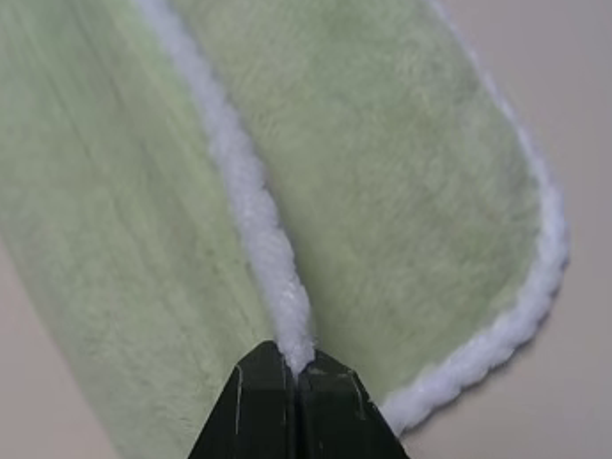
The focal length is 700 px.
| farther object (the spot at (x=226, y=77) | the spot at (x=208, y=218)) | the spot at (x=226, y=77) |
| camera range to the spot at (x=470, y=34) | 19.0 centimetres |
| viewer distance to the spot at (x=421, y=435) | 14.8 centimetres |
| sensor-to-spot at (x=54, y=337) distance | 15.2 centimetres |
